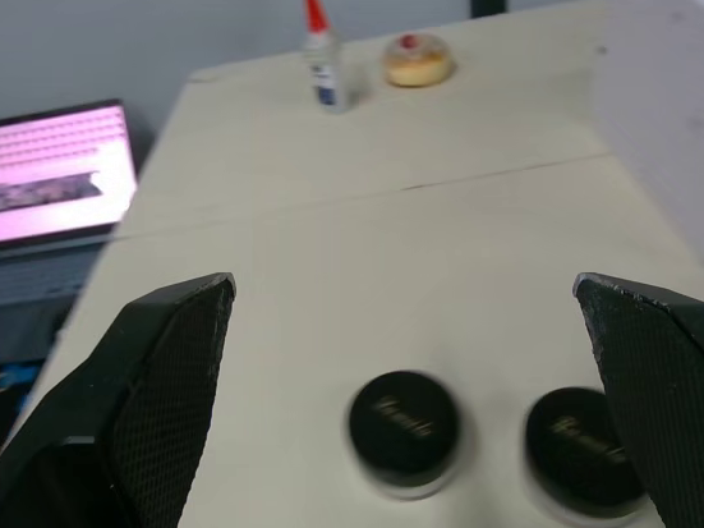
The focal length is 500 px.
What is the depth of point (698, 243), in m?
0.29
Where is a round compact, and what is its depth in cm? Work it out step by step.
Position in the image: (403, 417)
Edges: (379, 378), (436, 491)
Span in the image = √((436 − 379)² + (491 − 378)²) = 127 px
Real span ≈ 5.4 cm
Depth = focal length × real span / span in the image = 500 × 5.4 / 127 = 21.3 cm
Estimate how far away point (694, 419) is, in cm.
6.6
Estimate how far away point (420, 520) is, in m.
0.21
